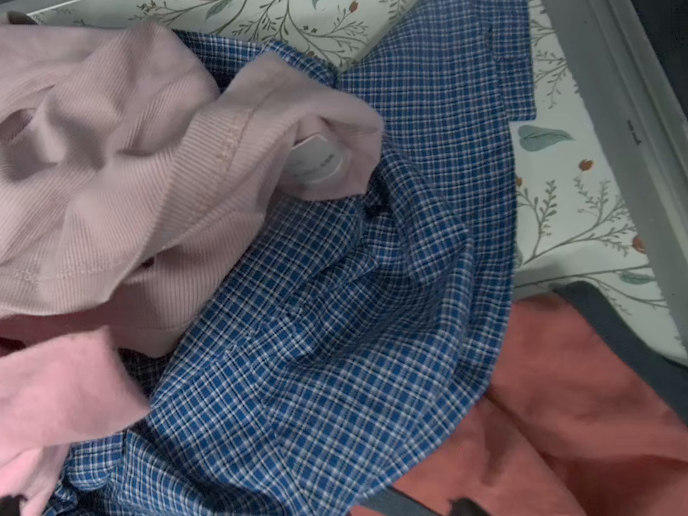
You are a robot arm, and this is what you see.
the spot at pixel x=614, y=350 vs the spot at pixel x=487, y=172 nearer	the spot at pixel x=614, y=350
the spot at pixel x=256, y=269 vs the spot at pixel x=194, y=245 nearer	the spot at pixel x=194, y=245
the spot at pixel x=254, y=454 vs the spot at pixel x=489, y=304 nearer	the spot at pixel x=254, y=454
